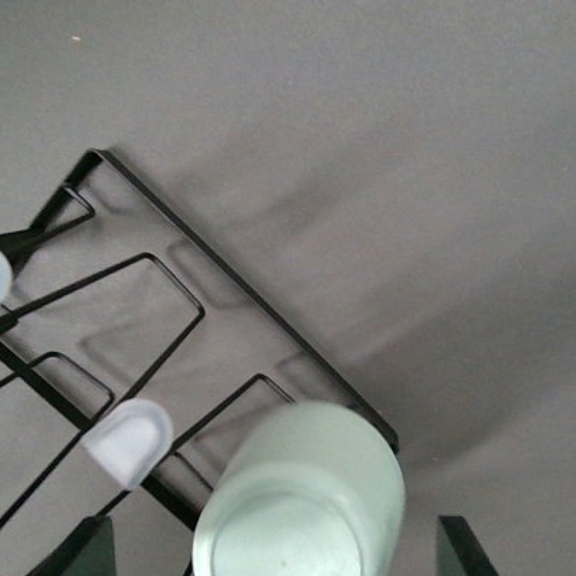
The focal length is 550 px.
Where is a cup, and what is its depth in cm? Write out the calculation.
Position in the image: (300, 529)
Edges: (215, 487), (387, 572)
Size in the image = sqrt((387 - 215)**2 + (572 - 487)**2) = 192 px
True size ~ 6.3 cm
Depth = focal length * true size / size in the image = 550 * 6.3 / 192 = 18.0 cm
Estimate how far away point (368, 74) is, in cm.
26.2
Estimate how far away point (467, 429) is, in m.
0.309
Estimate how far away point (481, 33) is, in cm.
25.2
